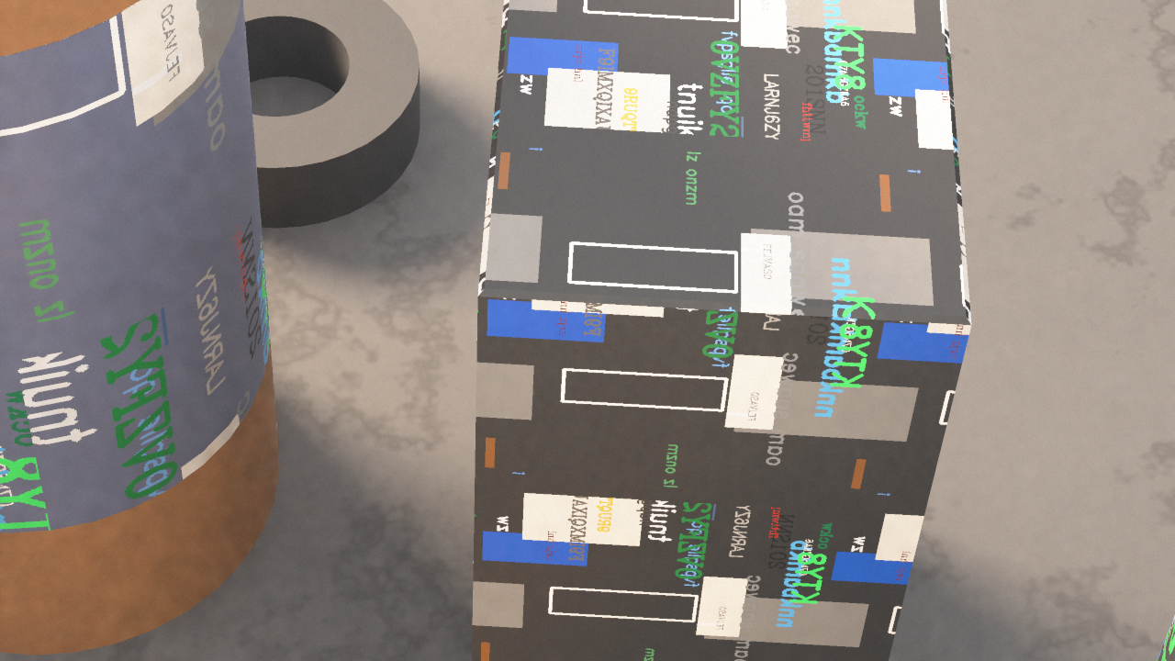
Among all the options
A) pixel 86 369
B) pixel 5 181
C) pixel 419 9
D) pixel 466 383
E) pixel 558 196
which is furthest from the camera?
pixel 419 9

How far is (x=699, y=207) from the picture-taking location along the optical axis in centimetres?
34.1

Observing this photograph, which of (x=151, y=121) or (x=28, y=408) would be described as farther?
(x=28, y=408)

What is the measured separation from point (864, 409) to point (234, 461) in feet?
0.545

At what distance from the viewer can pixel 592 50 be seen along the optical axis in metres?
0.359

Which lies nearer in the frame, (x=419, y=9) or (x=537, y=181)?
(x=537, y=181)

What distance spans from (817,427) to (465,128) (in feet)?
0.800

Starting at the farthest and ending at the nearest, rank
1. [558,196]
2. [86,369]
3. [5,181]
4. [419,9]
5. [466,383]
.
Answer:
[419,9] > [466,383] > [86,369] > [5,181] > [558,196]

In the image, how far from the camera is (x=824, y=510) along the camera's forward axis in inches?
14.27

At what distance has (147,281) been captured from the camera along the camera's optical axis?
0.416 metres

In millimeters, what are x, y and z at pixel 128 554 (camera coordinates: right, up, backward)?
(-85, -41, -465)

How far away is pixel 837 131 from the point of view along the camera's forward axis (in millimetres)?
351

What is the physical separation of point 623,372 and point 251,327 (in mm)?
136

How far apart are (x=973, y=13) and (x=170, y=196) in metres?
0.264

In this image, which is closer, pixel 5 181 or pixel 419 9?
pixel 5 181

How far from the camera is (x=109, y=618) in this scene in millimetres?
477

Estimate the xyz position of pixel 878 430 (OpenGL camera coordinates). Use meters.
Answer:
(0.040, -0.014, -0.348)

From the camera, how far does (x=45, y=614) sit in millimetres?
472

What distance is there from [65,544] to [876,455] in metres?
0.171

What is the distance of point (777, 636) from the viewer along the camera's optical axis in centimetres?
38.8

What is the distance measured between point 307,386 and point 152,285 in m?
0.111

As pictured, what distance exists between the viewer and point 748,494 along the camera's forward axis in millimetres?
360

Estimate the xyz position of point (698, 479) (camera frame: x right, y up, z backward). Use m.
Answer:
(0.016, -0.021, -0.358)
